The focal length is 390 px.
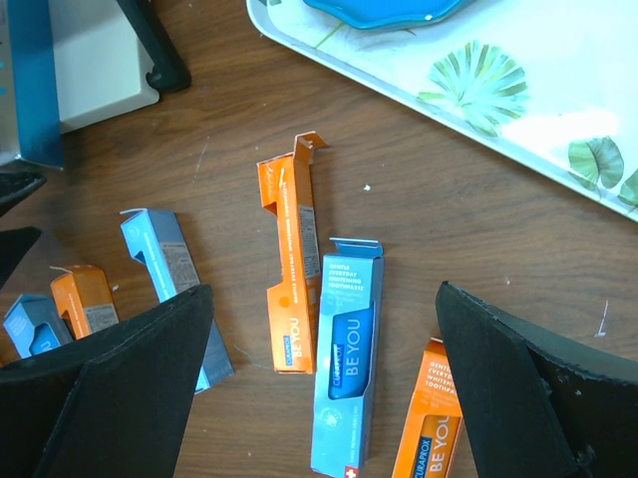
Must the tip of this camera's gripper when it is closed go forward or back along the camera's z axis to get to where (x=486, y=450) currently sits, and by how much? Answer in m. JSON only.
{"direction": "back", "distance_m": 0.045}

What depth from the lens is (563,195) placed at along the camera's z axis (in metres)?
0.26

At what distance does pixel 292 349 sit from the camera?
286 mm

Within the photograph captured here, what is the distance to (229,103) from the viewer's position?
0.35 metres

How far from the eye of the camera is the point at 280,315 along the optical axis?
288mm

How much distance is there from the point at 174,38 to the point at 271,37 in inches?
4.56

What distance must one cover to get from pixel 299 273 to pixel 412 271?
83 millimetres

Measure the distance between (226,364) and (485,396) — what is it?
0.912 feet

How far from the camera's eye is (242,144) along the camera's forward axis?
0.34 m

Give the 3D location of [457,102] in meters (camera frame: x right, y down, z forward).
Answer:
(0.091, -0.100, 0.273)

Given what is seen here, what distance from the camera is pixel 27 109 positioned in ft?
1.17

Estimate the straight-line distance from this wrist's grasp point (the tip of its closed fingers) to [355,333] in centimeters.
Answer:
14.4

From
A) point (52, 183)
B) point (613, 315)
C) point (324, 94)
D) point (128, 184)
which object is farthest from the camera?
point (52, 183)

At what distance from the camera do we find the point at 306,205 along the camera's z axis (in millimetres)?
299

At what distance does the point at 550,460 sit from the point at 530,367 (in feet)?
0.06

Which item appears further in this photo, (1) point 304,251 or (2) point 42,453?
(1) point 304,251

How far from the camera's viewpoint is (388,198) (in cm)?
29.7

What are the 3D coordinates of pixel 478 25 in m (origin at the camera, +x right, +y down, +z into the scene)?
(0.104, -0.151, 0.267)

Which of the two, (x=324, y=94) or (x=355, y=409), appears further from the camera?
(x=324, y=94)

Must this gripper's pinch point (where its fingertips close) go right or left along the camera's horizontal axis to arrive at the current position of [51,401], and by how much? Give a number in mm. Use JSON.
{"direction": "left", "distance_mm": 44}

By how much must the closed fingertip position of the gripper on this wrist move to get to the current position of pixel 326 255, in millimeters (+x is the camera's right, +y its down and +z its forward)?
(1, -11, 131)

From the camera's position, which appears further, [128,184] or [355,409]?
[128,184]

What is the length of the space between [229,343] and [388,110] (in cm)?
23.7

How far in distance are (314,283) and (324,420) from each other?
0.10m

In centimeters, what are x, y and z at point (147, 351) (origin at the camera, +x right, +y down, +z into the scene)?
(-4.5, 2.6, 9.7)

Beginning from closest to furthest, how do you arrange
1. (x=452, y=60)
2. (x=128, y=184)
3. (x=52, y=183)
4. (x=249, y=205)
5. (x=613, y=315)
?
1. (x=613, y=315)
2. (x=452, y=60)
3. (x=249, y=205)
4. (x=128, y=184)
5. (x=52, y=183)

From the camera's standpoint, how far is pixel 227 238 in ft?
1.14
